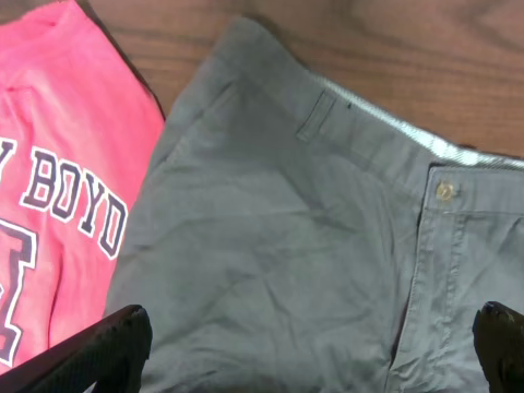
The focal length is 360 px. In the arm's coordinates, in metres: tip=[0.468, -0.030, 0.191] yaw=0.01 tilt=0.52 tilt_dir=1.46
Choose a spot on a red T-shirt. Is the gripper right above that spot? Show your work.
Red T-shirt: pixel (62, 120)
Spot straight below the gripper: (295, 253)
Gap right in the picture ≈ -0.178 m
Gap up in the picture ≈ 0.101 m
Picture right, in the arm's axes = (cos(yaw), sin(yaw)) = (cos(0.01), sin(0.01)) = (1.000, 0.010)
Picture up, in the arm's axes = (-sin(yaw), cos(yaw)) = (-0.010, 1.000)
Move = gap right × picture right + gap up × picture up = -0.178 × (1.000, 0.010) + 0.101 × (-0.010, 1.000) = (-0.179, 0.099) m
Goal = tip + move = (0.468, -0.030) + (-0.179, 0.099) = (0.289, 0.069) m
Length of the move = √((-0.179)² + 0.099²) = 0.205 m
Lined up (within 0.02 m)? 0.205 ≥ 0.02, so no
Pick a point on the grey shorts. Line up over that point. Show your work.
Grey shorts: pixel (331, 233)
Spot straight below the gripper: (295, 253)
Gap right in the picture ≈ 0.029 m
Gap up in the picture ≈ 0.018 m
Picture right, in the arm's axes = (cos(yaw), sin(yaw)) = (cos(0.01), sin(0.01)) = (1.000, 0.010)
Picture up, in the arm's axes = (-sin(yaw), cos(yaw)) = (-0.010, 1.000)
Move = gap right × picture right + gap up × picture up = 0.029 × (1.000, 0.010) + 0.018 × (-0.010, 1.000) = (0.029, 0.018) m
Goal = tip + move = (0.468, -0.030) + (0.029, 0.018) = (0.497, -0.012) m
Length of the move = √(0.029² + 0.018²) = 0.034 m
Already lined up (within 0.02 m)? 0.034 ≥ 0.02, so no
